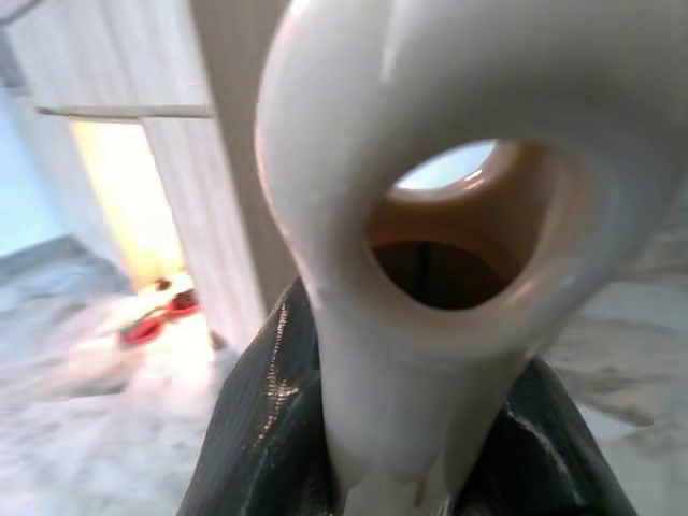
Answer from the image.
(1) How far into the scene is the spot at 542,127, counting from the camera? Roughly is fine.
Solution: 5 centimetres.
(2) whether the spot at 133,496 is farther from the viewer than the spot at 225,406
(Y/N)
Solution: Y.
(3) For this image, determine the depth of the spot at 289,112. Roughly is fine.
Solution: 6 centimetres.
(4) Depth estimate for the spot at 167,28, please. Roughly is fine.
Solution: 83 centimetres.
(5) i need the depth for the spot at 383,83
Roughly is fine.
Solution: 5 centimetres.
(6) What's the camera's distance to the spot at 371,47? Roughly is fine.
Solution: 5 centimetres.
